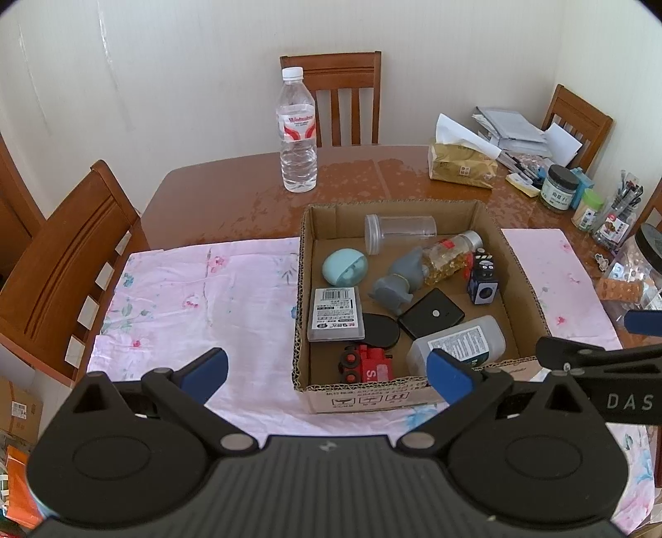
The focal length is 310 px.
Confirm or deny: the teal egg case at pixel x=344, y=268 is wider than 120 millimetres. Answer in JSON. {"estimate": false}
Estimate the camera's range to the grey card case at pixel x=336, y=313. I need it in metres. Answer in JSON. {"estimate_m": 0.311}
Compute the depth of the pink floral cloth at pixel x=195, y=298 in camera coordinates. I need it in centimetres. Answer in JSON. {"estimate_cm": 38.6}
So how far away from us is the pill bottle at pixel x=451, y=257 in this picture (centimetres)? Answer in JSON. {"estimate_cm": 34.9}
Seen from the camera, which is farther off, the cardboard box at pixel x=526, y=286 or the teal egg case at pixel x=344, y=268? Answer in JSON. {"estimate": "teal egg case"}
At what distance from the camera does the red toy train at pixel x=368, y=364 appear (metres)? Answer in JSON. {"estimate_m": 0.280}
